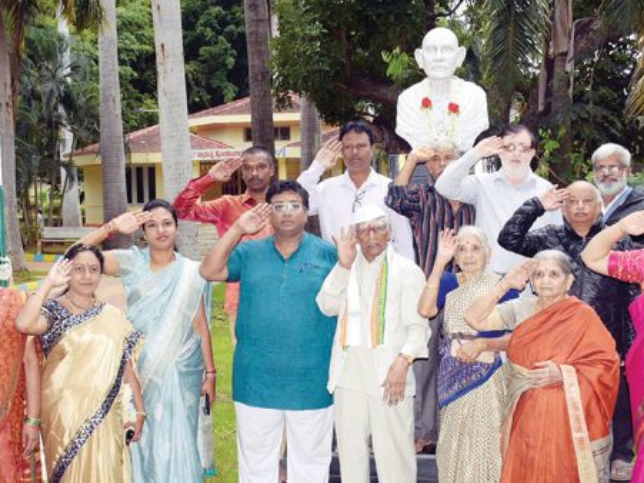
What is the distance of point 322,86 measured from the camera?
1495 centimetres

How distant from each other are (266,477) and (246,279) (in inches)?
38.6

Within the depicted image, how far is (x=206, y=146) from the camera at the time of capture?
28.0 meters

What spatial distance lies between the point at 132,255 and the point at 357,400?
1.37 meters

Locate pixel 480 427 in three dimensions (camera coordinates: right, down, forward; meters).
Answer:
(0.75, 0.89, 4.22)

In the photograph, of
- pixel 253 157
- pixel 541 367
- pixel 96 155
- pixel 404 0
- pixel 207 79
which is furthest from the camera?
pixel 207 79

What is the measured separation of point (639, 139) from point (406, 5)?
17.3 feet

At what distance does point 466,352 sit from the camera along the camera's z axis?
4.19 m

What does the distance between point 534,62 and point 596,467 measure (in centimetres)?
736

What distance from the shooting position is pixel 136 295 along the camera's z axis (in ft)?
14.8

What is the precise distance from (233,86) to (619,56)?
1987cm

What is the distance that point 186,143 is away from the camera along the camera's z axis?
35.8 feet

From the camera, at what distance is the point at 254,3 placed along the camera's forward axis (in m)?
11.1

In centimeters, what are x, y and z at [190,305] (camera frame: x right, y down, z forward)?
(-67, 32, 454)

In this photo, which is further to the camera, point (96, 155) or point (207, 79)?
point (207, 79)

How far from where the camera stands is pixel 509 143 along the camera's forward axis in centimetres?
466

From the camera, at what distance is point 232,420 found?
731 cm

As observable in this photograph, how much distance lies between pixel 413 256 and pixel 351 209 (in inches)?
17.7

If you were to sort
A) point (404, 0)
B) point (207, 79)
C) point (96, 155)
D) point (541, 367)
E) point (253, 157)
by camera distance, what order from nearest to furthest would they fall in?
point (541, 367) → point (253, 157) → point (404, 0) → point (96, 155) → point (207, 79)

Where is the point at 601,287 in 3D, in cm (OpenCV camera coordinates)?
(143, 24, 451)

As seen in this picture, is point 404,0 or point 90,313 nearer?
point 90,313

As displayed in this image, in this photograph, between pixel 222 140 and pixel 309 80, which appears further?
pixel 222 140

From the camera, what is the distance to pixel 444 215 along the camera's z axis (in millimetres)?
4833
